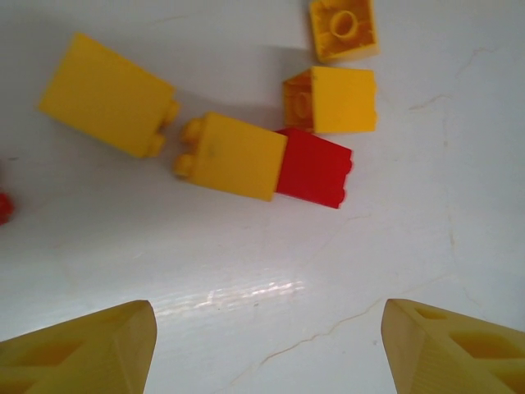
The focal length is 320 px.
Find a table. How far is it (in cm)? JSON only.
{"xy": [426, 247], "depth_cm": 24.0}
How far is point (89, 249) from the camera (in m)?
0.148
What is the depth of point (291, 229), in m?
0.191
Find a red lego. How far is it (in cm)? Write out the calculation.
Location: (314, 168)
Edges: (301, 198), (318, 137)
Apparent span = sqrt((318 - 301)**2 + (198 - 137)**2) = 63 px
Physical span ~ 3.1 cm
Depth = focal length * physical span / apparent span = 320 * 3.1 / 63 = 15.7 cm
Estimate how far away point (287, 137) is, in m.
0.151
